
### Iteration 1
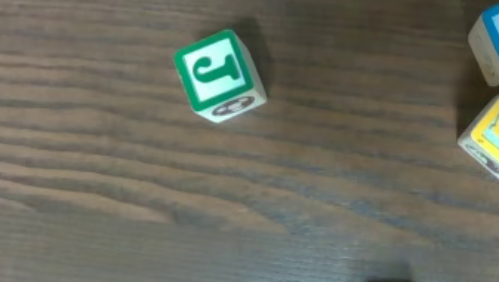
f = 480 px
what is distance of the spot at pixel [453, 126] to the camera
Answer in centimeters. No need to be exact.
Approximately 23cm.


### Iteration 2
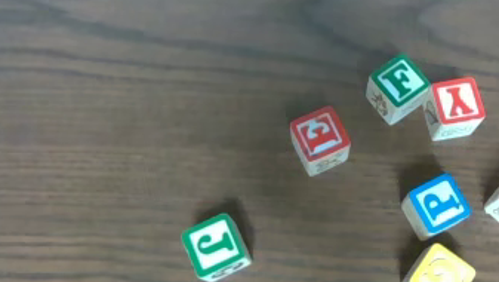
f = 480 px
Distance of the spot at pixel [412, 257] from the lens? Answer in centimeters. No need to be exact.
Approximately 30cm.


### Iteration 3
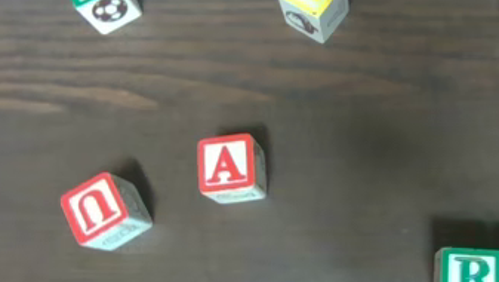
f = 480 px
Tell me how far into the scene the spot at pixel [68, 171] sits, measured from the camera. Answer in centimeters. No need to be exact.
Approximately 32cm.

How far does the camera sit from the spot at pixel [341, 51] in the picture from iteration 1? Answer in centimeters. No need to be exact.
Approximately 24cm.

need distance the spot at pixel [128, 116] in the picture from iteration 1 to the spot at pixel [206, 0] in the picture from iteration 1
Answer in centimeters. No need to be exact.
Approximately 7cm.

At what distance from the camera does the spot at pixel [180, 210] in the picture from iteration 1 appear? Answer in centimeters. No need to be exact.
Approximately 25cm.

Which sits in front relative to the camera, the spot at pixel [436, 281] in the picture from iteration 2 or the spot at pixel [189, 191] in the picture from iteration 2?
The spot at pixel [436, 281] in the picture from iteration 2.

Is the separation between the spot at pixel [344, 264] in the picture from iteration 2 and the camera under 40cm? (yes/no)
Yes.

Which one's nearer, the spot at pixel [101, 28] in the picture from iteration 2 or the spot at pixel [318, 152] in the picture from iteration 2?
The spot at pixel [318, 152] in the picture from iteration 2.

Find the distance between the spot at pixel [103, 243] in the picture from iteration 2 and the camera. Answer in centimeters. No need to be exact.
Approximately 33cm.

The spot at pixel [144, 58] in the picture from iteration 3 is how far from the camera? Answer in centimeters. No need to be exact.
Approximately 33cm.

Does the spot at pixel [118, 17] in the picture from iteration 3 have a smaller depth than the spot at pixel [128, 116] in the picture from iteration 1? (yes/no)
No.

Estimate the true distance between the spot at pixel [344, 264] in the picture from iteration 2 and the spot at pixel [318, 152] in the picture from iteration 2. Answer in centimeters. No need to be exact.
Approximately 8cm.

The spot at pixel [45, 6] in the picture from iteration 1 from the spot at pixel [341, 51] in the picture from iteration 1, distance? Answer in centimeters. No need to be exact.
Approximately 16cm.

